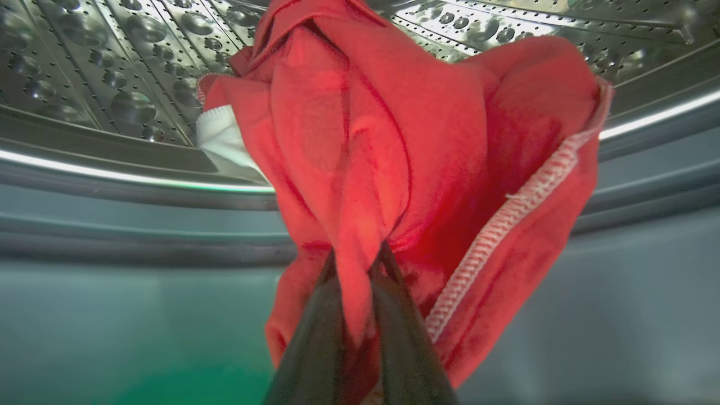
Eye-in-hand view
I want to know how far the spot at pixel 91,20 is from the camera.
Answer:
Along the camera's viewing axis, the spot at pixel 91,20 is 212 mm out.
